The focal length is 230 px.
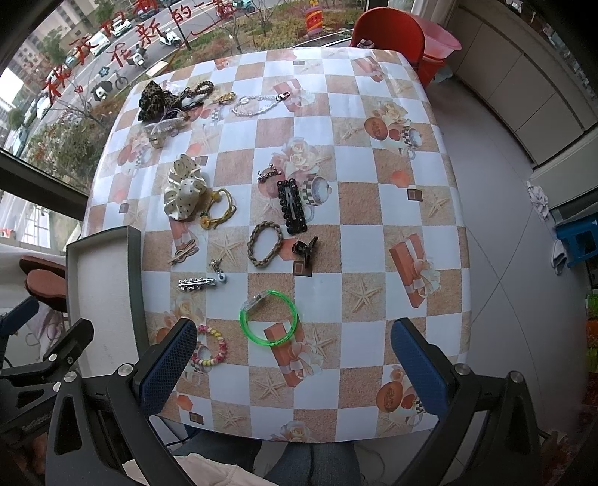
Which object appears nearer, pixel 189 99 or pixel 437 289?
pixel 437 289

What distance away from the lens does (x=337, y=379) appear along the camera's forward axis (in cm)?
28.1

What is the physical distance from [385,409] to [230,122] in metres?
0.54

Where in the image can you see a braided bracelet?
(264,244)

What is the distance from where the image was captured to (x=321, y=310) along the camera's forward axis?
0.30 m

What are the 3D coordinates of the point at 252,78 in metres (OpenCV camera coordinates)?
(-0.085, -0.370, 0.371)

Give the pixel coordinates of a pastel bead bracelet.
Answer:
(211, 346)

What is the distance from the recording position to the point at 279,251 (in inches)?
12.33

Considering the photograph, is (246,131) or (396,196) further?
(246,131)

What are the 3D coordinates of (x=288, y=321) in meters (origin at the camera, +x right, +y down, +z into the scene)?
(-0.006, 0.088, 0.299)

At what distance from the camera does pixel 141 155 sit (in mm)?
359

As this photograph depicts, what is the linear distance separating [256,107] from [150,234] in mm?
294

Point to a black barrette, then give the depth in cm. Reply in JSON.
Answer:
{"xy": [292, 206], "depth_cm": 31.5}

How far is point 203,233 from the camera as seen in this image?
325mm

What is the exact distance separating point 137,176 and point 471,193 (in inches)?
51.55

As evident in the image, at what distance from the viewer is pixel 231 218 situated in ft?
1.07

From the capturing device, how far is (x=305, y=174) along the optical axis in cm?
32.7

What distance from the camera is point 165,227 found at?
332 millimetres

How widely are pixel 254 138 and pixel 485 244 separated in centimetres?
111.6

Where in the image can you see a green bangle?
[269,318]

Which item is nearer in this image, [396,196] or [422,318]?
[422,318]

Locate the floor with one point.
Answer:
(523, 299)
